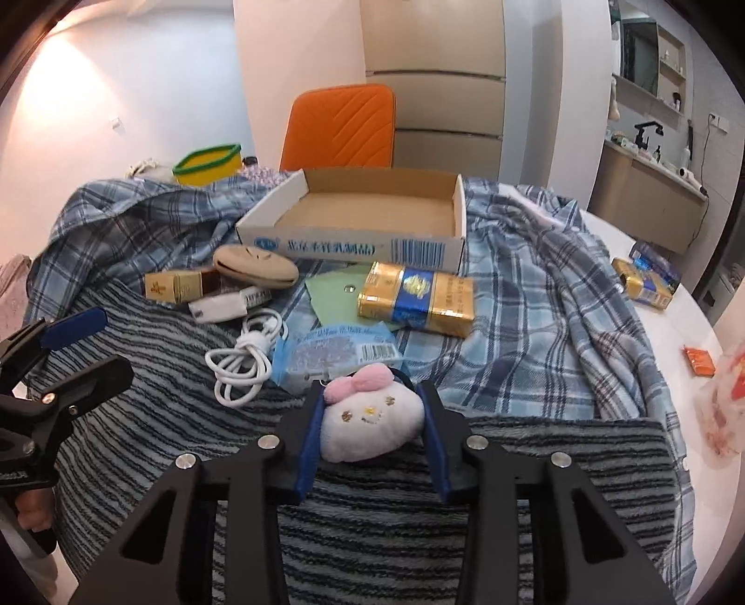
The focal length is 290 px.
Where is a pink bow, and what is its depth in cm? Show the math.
Pixel: (373, 378)
Opposite edges: (324, 393), (391, 371)
Size in the image = sqrt((391 - 324)^2 + (393 - 371)^2) = 71 px
Actual size: about 2.8 cm
Depth = focal length * actual size / size in the image = 290 * 2.8 / 71 = 11.4 cm
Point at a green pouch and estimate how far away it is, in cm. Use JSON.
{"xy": [335, 291], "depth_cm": 24.9}
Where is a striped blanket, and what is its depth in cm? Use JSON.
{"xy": [373, 526], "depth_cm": 8.8}
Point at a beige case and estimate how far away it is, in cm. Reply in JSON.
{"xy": [256, 268], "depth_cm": 21.9}
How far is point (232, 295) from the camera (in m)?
0.19
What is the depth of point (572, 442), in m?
0.10
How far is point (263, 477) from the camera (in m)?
0.06
